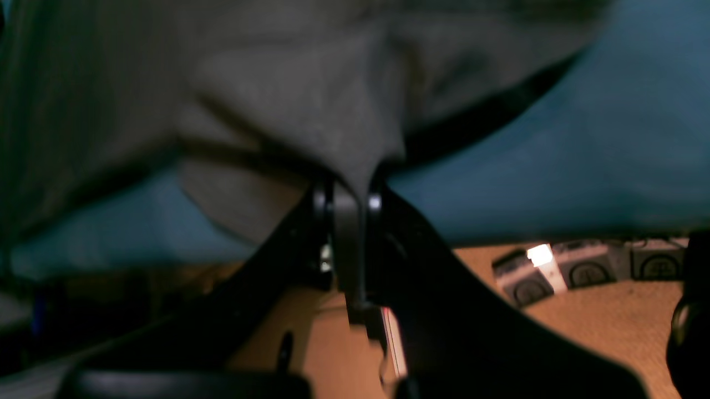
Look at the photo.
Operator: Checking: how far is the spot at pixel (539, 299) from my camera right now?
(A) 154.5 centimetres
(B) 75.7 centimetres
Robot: (B) 75.7 centimetres
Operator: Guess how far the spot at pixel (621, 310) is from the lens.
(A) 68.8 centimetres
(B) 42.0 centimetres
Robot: (A) 68.8 centimetres
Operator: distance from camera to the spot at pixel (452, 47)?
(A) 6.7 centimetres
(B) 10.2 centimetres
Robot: (B) 10.2 centimetres
